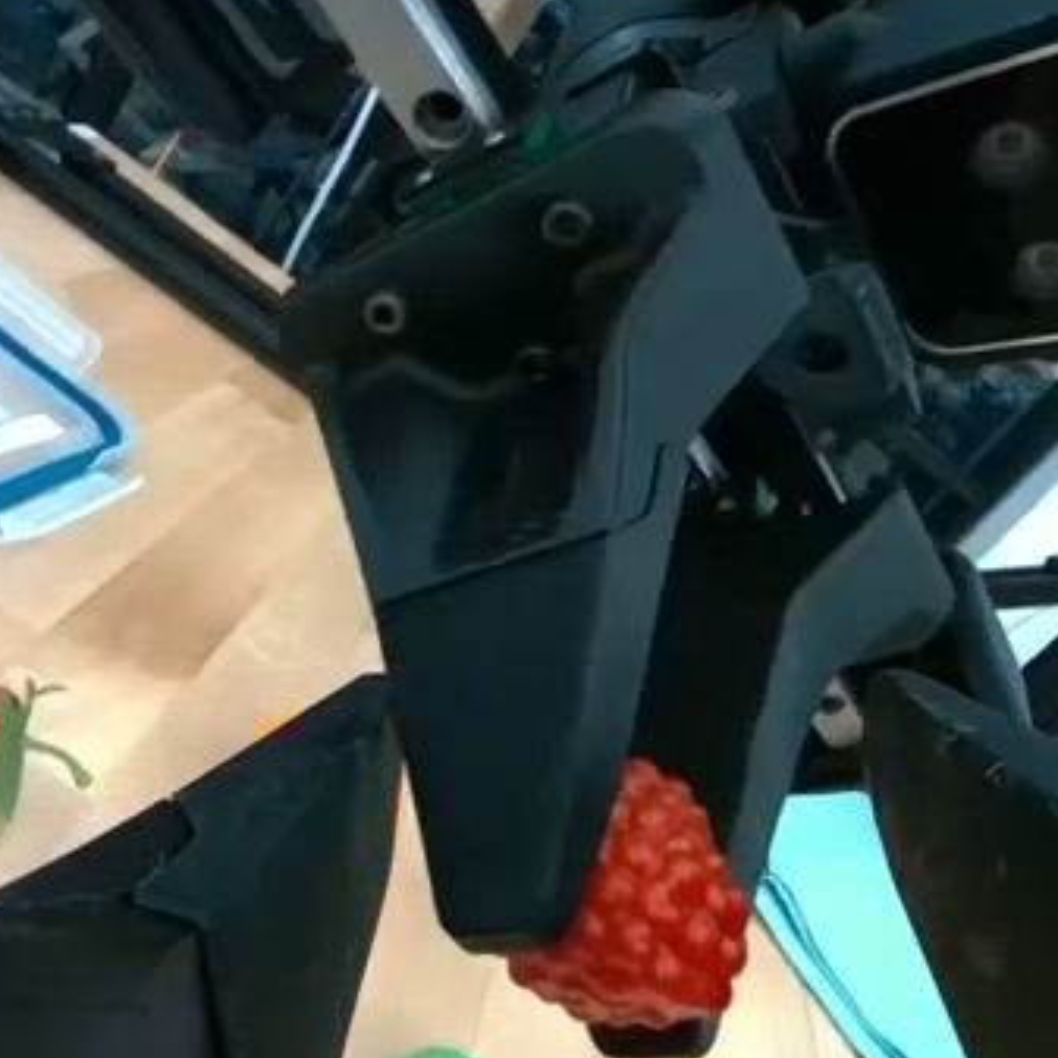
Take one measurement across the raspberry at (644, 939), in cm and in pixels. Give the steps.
Actual span ~ 2.1 cm
Opposite edges: (591, 1029), (712, 827)
Apparent span = sqrt((712 - 591)**2 + (1029 - 827)**2) = 235 px
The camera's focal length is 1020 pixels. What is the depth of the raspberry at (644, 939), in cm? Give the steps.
Distance from the camera = focal length * actual span / apparent span = 1020 * 2.1 / 235 = 9.1 cm
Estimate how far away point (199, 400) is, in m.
0.53
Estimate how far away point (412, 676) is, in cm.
9.6
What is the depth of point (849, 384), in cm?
14.4
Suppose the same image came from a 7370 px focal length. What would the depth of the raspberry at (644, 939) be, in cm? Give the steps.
Distance from the camera = focal length * actual span / apparent span = 7370 * 2.1 / 235 = 65.9 cm
